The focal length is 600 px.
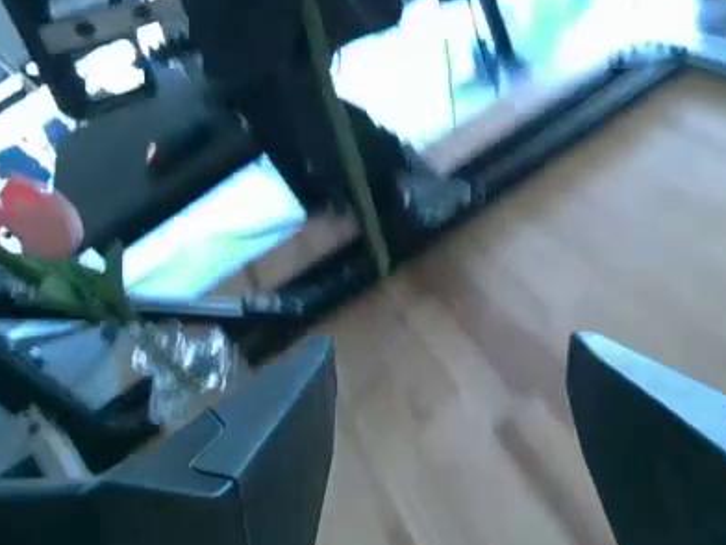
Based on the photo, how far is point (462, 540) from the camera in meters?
0.401

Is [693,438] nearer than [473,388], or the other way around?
[693,438]

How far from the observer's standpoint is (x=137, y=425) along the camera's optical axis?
0.617 m

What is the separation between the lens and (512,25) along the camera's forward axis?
2.890 meters

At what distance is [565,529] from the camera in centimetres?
37.4

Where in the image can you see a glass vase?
[184, 360]

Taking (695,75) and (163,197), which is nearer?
(695,75)

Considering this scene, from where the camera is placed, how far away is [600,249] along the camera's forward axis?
0.515 m

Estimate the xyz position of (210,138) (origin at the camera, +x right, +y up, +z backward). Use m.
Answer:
(-0.233, 0.208, -0.942)

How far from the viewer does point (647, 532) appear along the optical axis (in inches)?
3.07

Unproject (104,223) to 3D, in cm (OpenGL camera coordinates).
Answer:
(-37.8, 7.3, -91.1)

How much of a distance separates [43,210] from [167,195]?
2.042 feet

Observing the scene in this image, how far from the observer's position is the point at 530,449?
1.379 ft

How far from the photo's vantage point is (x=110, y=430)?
1.975ft

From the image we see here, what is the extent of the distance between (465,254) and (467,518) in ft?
0.861

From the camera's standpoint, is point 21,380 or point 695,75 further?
point 695,75

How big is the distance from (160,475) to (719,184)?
1.831 feet

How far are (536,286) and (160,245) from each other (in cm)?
61.5
